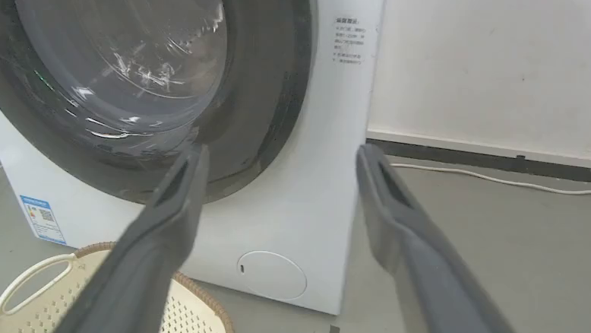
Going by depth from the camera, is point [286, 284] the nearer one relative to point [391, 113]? yep
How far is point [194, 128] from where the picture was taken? 17.3 inches
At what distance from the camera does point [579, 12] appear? 30.1 inches
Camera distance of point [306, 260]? 22.4 inches
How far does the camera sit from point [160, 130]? 19.6 inches
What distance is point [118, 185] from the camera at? 20.2 inches
